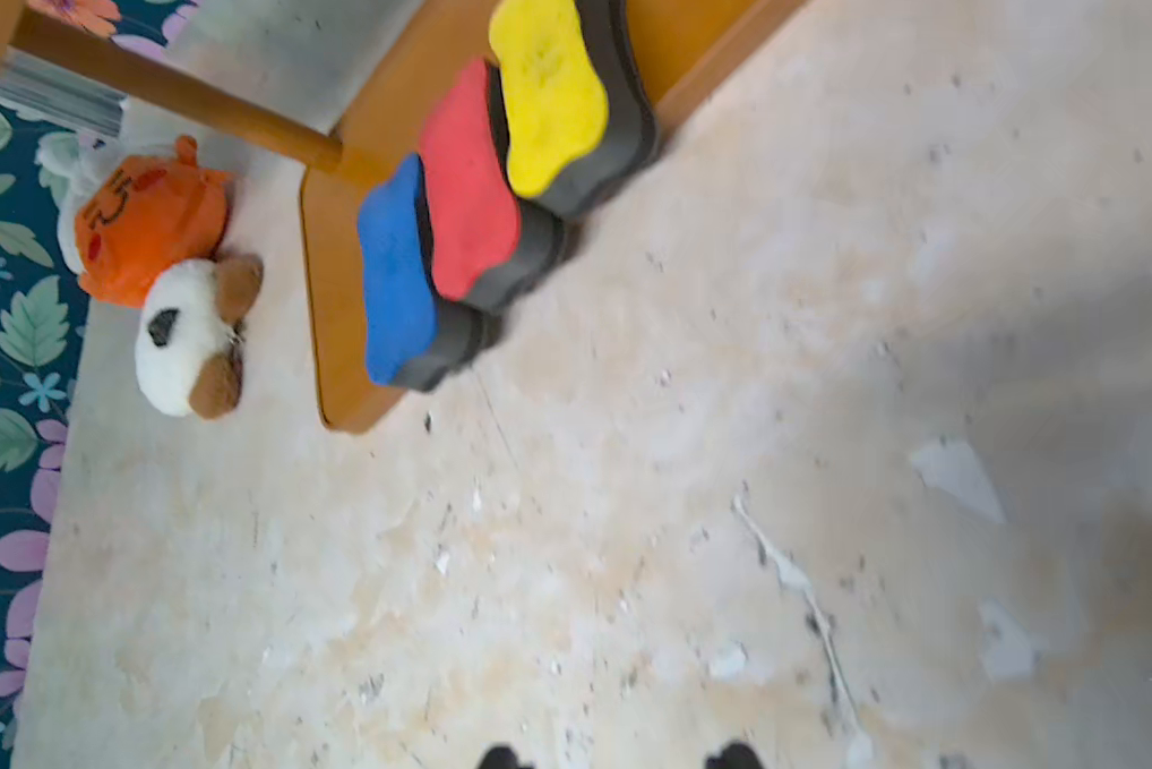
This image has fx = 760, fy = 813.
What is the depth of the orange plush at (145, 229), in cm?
40.4
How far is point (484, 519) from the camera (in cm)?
23.4
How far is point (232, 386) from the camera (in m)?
0.379
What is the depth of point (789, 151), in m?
0.183
